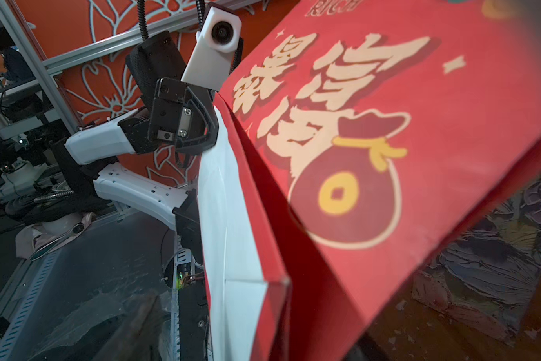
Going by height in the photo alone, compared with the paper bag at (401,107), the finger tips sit lower.
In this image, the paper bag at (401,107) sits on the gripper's right.
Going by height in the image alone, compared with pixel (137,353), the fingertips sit higher.
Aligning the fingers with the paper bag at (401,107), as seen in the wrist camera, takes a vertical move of 6.6 cm up.
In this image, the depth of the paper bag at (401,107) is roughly 7.1 cm.
